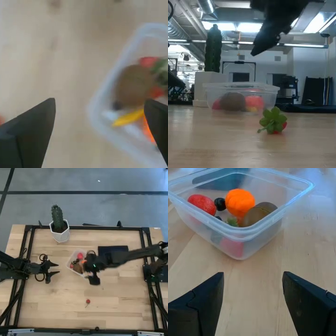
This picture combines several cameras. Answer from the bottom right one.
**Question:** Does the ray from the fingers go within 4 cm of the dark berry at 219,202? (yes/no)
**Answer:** no

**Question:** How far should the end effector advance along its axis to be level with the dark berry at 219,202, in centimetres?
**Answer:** approximately 18.8 cm

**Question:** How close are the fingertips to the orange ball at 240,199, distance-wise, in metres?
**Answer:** approximately 0.172 m

